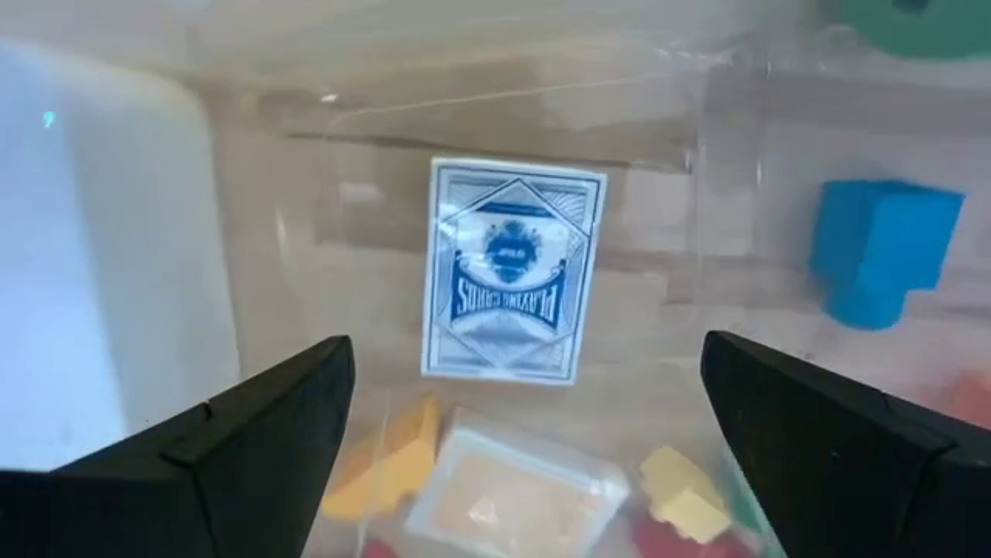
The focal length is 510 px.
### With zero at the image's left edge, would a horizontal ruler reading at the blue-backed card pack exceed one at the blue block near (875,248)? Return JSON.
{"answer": "no"}

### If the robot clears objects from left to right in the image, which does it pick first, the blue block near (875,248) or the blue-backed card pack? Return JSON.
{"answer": "the blue-backed card pack"}

